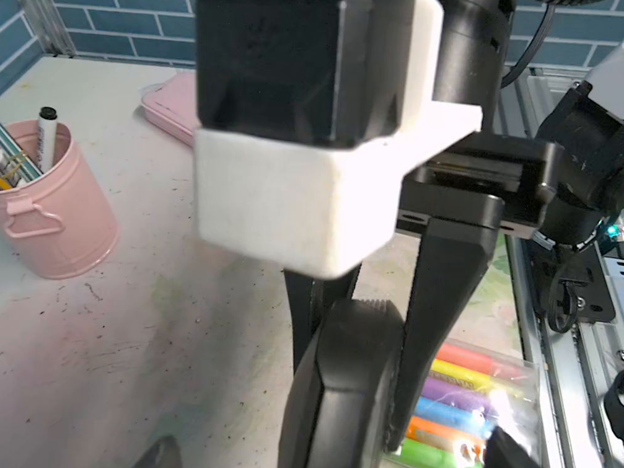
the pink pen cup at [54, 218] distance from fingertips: 36cm
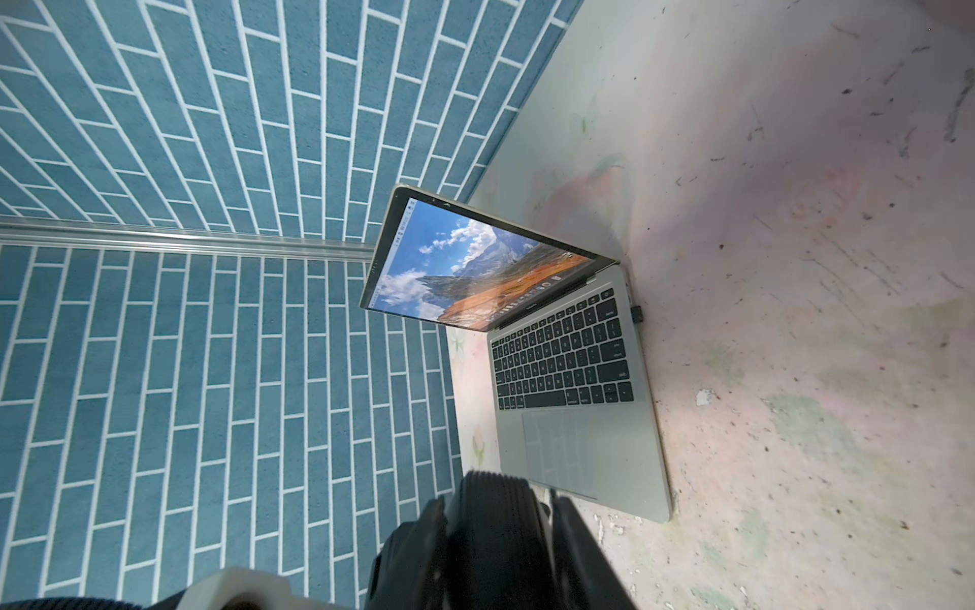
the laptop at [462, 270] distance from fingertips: 28cm
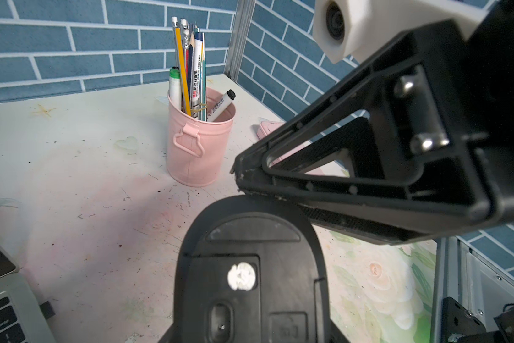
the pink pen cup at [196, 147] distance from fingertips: 24cm
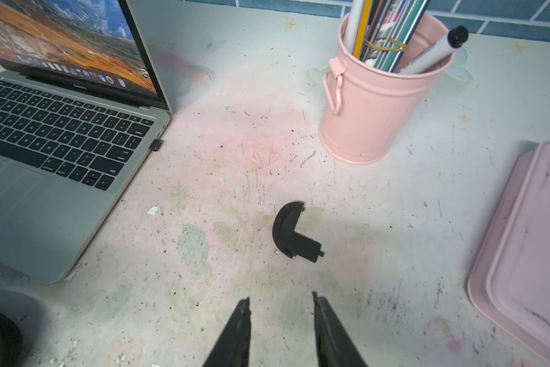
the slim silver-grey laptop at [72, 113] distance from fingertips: 38cm
